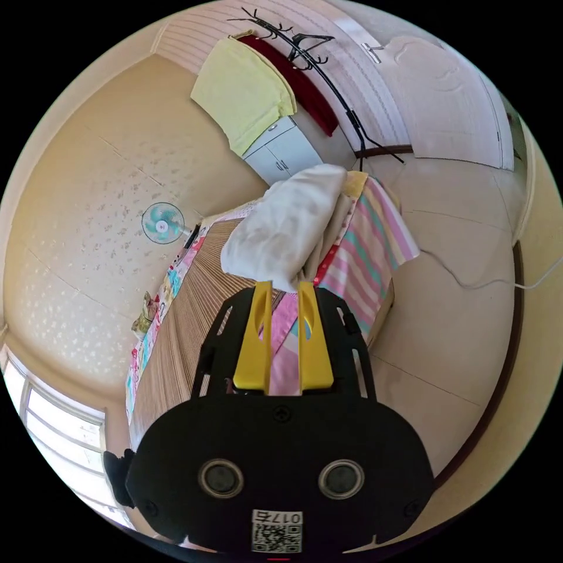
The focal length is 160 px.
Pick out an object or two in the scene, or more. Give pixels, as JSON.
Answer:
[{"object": "white long sleeve", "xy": [287, 234]}, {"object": "coat rack", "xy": [332, 87]}, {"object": "towel-draped cabinet", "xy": [275, 146]}]

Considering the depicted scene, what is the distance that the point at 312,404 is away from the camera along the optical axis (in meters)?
0.05

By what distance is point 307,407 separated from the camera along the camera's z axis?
45 mm

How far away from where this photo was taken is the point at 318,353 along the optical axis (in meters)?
0.07

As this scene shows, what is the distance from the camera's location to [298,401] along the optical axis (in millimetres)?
47

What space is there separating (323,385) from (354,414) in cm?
1.8

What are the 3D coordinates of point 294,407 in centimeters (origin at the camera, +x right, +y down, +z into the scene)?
(0.4, 3.9, 4.6)

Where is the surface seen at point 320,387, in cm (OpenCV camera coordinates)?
(1.6, 4.1, 5.8)

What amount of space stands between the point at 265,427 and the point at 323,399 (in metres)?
0.02

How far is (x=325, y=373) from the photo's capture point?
0.202ft

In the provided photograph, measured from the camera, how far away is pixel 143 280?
4.425 ft

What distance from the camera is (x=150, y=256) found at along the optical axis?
1.33 metres

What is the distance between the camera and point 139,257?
1262 mm
